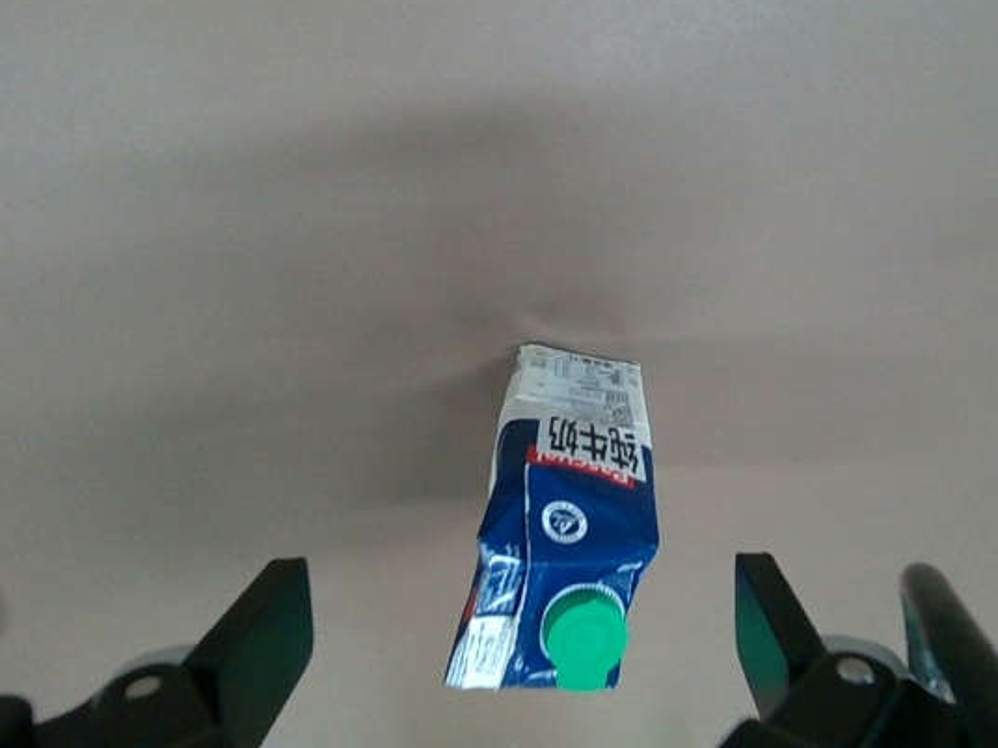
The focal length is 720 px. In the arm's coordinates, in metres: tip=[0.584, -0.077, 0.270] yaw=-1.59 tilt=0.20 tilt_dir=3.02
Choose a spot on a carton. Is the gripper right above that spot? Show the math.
Carton: at (570, 536)
Going straight down, the gripper lands at: (557, 259)
Offset right in the image ≈ 0.009 m
Offset up in the image ≈ -0.062 m
Image right, in the arm's axes = (cos(yaw), sin(yaw)) = (cos(-1.59), sin(-1.59)) = (-0.019, -1.000)
Image up, in the arm's axes = (-sin(yaw), cos(yaw)) = (1.000, -0.019)
Move = offset right · image right + offset up · image up = 0.009 · (-0.019, -1.000) + (-0.062) · (1.000, -0.019) = (-0.062, -0.008) m
New position = tip + move = (0.584, -0.077) + (-0.062, -0.008) = (0.522, -0.085) m
Length of the move = √((-0.062)² + (-0.008)²) = 0.063 m
Lined up (within 0.02 m)? 0.063 ≥ 0.02, so no
